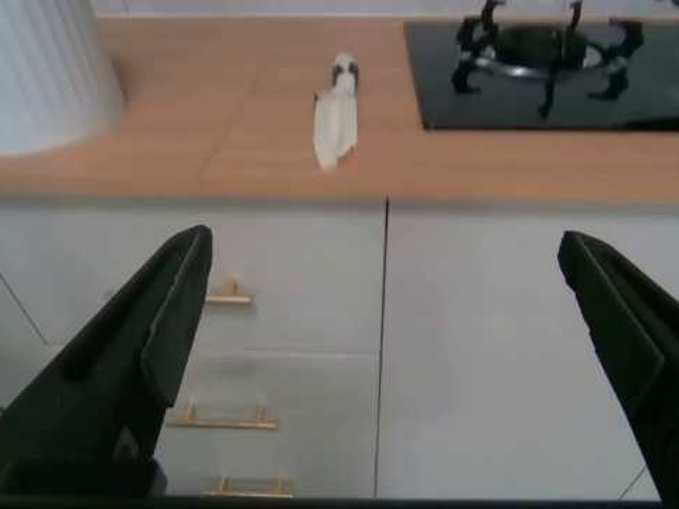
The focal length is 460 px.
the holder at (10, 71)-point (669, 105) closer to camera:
the holder at (10, 71)
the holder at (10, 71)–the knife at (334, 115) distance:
25.6 centimetres
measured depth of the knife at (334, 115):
41.4 centimetres
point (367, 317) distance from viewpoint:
45.5 centimetres
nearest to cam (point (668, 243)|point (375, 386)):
point (668, 243)
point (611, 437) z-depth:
60.0 centimetres
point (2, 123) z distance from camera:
37.7 centimetres
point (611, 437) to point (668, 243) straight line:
35.0 centimetres
